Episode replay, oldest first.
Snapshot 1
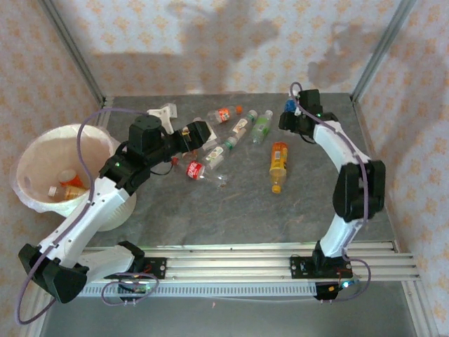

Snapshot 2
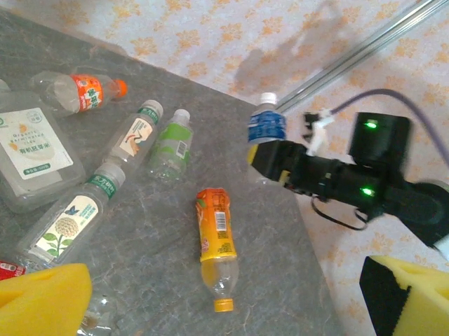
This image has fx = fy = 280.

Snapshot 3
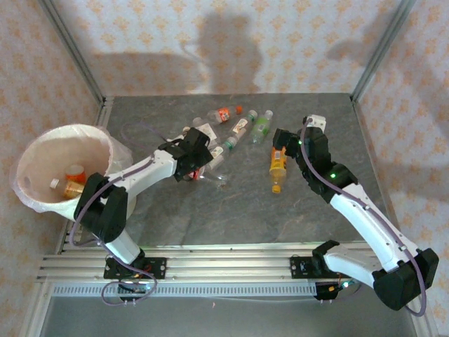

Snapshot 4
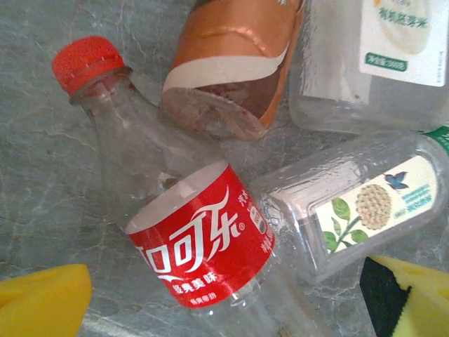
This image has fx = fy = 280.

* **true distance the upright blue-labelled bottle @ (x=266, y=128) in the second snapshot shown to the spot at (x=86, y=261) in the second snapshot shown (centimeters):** 33.1
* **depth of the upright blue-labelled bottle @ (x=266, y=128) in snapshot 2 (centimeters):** 45.6
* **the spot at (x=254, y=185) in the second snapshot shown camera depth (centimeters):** 69.4
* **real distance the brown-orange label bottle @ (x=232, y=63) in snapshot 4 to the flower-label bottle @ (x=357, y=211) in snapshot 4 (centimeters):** 9.4
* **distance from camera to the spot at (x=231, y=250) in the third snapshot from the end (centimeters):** 46.1
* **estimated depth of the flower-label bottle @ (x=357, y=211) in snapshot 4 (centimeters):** 13.8
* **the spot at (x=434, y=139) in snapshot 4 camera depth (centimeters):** 17.2
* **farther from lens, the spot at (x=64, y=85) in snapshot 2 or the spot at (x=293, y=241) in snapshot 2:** spot at (x=293, y=241) in snapshot 2
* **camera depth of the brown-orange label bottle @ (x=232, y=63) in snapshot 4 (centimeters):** 11.3
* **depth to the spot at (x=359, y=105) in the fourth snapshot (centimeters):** 14.7
